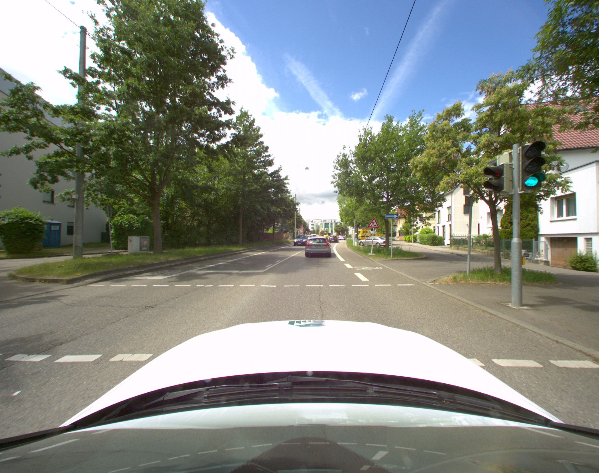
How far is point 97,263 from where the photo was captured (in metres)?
9.65

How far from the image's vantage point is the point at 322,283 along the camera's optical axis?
7161 mm

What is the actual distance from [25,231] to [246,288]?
16769 millimetres

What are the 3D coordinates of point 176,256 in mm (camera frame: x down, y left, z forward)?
(1214, 7382, 13026)

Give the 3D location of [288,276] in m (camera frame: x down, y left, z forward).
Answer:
(1.56, 0.58, 8.50)

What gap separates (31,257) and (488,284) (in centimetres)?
2277

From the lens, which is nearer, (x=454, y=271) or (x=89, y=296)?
(x=89, y=296)

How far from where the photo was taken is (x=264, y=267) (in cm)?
1094

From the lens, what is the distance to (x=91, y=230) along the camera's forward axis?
2499cm

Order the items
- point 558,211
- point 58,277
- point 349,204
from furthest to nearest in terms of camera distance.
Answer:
1. point 349,204
2. point 558,211
3. point 58,277

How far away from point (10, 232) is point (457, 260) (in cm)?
2739

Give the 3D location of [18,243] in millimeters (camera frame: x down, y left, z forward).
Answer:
(462, 16998, 13337)

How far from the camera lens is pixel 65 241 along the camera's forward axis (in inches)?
830

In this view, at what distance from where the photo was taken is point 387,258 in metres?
13.9

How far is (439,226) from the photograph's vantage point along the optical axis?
40.3 meters

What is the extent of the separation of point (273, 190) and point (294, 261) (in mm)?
13793

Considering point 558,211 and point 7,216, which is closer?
point 7,216

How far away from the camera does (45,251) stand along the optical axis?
50.7 ft

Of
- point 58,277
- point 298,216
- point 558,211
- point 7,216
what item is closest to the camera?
point 58,277

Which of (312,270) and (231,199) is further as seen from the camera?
(231,199)

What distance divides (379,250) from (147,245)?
16271mm

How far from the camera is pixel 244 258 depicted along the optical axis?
15373 millimetres

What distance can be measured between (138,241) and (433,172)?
16.8m
